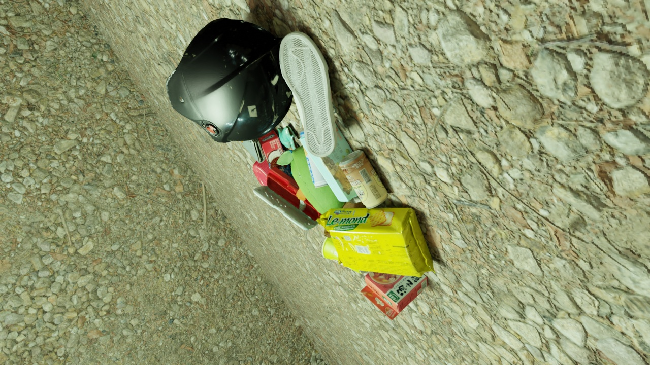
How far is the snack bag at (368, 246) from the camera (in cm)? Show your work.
Edge pixels: (322, 249), (429, 249)
Real size ≈ 23.4 cm
Apparent size = 429 − 322 = 107 px
Focal length ≈ 470 px
Depth = focal length × real size ÷ apparent size = 470 × 23.4 ÷ 107 = 102.8 cm
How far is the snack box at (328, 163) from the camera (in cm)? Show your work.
Edge pixels: (306, 148), (346, 202)
Real size ≈ 14.6 cm
Apparent size = √((346 − 306)² + (202 − 148)²) = 67 px
Depth = focal length × real size ÷ apparent size = 470 × 14.6 ÷ 67 = 102.4 cm
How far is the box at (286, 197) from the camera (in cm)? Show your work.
Edge pixels: (252, 167), (318, 215)
Real size ≈ 22.8 cm
Apparent size = √((318 − 252)² + (215 − 167)²) = 82 px
Depth = focal length × real size ÷ apparent size = 470 × 22.8 ÷ 82 = 130.7 cm
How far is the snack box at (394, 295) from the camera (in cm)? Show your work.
Edge pixels: (361, 290), (423, 290)
Real size ≈ 15.0 cm
Apparent size = 423 − 361 = 62 px
Depth = focal length × real size ÷ apparent size = 470 × 15.0 ÷ 62 = 113.7 cm
